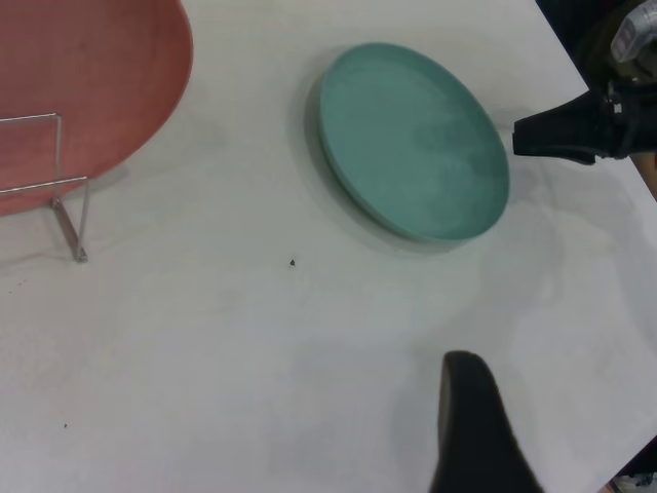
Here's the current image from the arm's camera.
* **front-most of the plate rack located at (46,185), the green plate located at (413,140):** the plate rack
* **the point at (473,93) distance from lens:** 64.0 centimetres
* **which nearer the point at (468,69) vs the point at (64,325):** the point at (64,325)
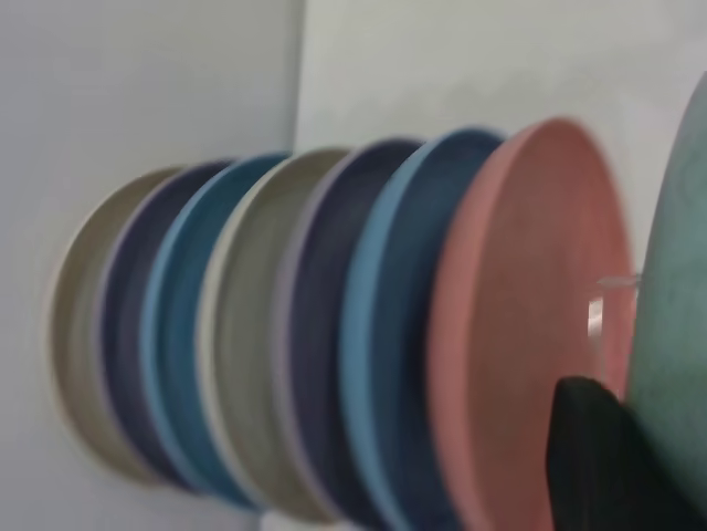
* **front-most of the point at (296,47), the point at (654,196):** the point at (654,196)
* **the point at (568,65) distance from lens:** 42.8 centimetres
* **which nearer the point at (141,258) vs the point at (428,176):** the point at (428,176)
